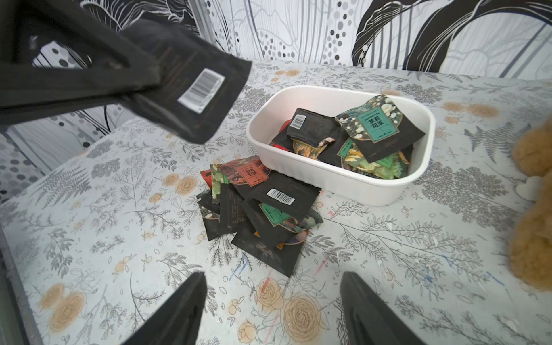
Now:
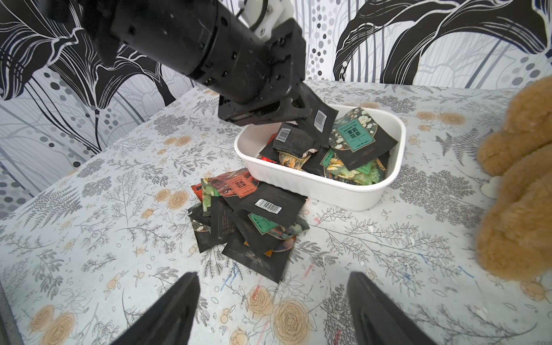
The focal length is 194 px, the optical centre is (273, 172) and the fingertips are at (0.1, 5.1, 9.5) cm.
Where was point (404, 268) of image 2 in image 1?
[426, 269]
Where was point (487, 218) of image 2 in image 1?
[525, 222]
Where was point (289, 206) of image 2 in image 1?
[303, 198]
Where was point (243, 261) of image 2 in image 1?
[253, 252]
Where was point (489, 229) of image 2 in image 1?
[528, 234]
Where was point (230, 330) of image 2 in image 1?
[238, 322]
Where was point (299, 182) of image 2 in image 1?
[313, 173]
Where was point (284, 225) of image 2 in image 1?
[297, 218]
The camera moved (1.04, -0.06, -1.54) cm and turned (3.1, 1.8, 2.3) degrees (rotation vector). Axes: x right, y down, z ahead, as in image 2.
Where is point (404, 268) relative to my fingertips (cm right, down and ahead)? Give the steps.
In image 1: (426, 269)
Lens distortion: small
Without the rotation = (426, 269) rotated by (-3.1, -1.8, -2.3) degrees = (424, 274)
Shift in x = 424 − 404 = 20 px
Pixels from centre = 424 − 273 = 151 px
Depth = (focal length × move right − pixels from centre × move ahead) / shift = (194 × 1.04 − 151 × (-1.54)) / 20 = (201.76 − (-232.54)) / 20 = 434.3 / 20 = 21.7 cm
Right of the camera ≈ 14.7 cm
Down from the camera ≈ 10.0 cm
Offset = (right, down, depth) − fingertips = (14.7, 10.0, 21.7) − (0.1, 5.1, 9.5) = (14.6, 4.9, 12.2) cm
Would the fingertips close on that exact spot? no
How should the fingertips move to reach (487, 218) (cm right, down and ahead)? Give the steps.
In image 1: (525, 222)
Lens distortion: small
Without the rotation = (525, 222) rotated by (-3.1, -1.8, -2.3) degrees = (514, 221)
Shift in x = 514 − 487 = 27 px
Pixels from centre = 514 − 273 = 241 px
Depth = (focal length × move right − pixels from centre × move ahead) / shift = (194 × 1.04 − 241 × (-1.54)) / 27 = (201.76 − (-371.14)) / 27 = 572.9 / 27 = 21.2 cm
Right of the camera ≈ 23.5 cm
Down from the camera ≈ 4.7 cm
Offset = (right, down, depth) − fingertips = (23.5, 4.7, 21.2) − (0.1, 5.1, 9.5) = (23.4, -0.4, 11.7) cm
Would the fingertips close on that exact spot? no
